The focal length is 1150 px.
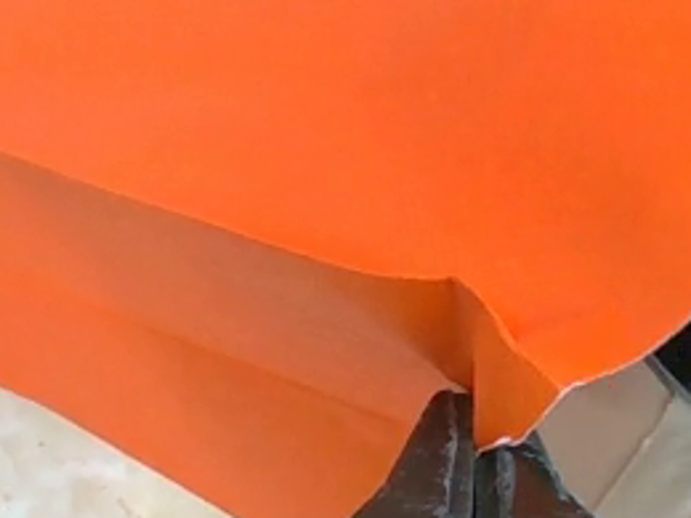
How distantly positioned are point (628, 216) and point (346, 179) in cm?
4.0

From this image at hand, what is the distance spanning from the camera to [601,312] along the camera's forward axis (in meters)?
0.13

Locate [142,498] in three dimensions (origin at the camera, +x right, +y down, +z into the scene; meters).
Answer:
(-0.063, 0.076, 0.372)

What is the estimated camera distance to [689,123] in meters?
0.14

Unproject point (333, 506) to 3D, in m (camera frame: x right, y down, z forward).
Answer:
(-0.002, 0.044, 0.205)

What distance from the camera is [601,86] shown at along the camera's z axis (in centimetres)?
15.5

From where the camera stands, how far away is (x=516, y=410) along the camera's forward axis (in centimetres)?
12.7

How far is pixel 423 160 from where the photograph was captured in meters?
0.15

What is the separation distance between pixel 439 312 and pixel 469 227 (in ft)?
0.04

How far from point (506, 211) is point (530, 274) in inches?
0.48

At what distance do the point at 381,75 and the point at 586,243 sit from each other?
51 millimetres

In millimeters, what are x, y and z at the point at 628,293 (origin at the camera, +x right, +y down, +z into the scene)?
(33, 4, 129)

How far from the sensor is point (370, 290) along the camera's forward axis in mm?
142

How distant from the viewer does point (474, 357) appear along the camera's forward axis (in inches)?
5.24

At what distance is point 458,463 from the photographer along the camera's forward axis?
0.381 feet

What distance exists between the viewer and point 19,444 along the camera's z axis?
1.187 feet
